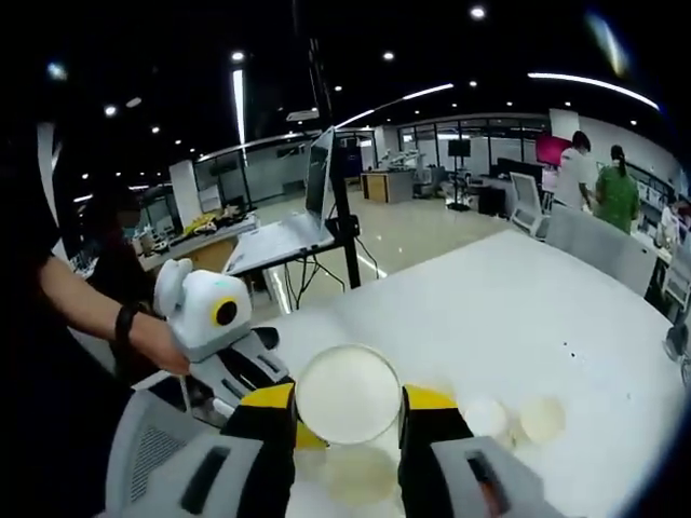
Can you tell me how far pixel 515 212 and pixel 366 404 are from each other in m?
2.392

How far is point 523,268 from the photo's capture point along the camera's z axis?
22.53 inches

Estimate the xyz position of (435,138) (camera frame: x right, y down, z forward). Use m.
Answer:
(2.184, -3.388, 4.500)

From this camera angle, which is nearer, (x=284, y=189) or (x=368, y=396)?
(x=368, y=396)

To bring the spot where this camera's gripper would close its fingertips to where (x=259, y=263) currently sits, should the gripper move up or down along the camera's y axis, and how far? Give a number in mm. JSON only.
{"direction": "up", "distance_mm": 83}

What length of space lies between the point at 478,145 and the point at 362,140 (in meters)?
2.930

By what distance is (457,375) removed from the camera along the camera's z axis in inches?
12.65

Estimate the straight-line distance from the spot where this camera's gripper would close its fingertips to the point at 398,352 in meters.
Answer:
0.288

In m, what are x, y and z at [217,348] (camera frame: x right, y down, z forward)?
(-0.116, 0.064, 0.173)

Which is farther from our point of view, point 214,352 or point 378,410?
point 214,352

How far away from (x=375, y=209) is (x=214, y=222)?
3.166 meters

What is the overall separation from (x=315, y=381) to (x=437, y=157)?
19.199 feet

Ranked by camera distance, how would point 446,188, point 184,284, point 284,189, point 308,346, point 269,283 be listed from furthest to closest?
point 284,189
point 446,188
point 269,283
point 308,346
point 184,284

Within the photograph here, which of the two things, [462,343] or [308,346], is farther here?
[308,346]

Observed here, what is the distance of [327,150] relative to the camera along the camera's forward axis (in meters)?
0.427

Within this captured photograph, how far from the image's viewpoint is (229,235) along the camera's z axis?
1479mm

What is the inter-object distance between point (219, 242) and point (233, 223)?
9.99 inches

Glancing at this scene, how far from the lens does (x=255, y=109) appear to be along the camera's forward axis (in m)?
3.230

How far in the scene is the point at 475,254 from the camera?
2.275 ft

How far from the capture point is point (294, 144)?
4858 mm

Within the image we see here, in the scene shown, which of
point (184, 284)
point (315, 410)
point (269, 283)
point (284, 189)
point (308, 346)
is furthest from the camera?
point (284, 189)

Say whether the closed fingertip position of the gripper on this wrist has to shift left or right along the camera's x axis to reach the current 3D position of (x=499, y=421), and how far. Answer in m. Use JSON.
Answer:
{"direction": "right", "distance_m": 0.155}

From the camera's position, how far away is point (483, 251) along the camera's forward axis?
0.701m

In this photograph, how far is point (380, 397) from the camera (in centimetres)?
9.4

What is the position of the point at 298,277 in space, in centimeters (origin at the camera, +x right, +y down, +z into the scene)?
(-48.9, 1.4, 227.4)

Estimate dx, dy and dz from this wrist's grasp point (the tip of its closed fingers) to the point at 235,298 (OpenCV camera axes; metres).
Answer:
(-0.104, -0.037, 0.046)

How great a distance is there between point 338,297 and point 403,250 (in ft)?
6.623
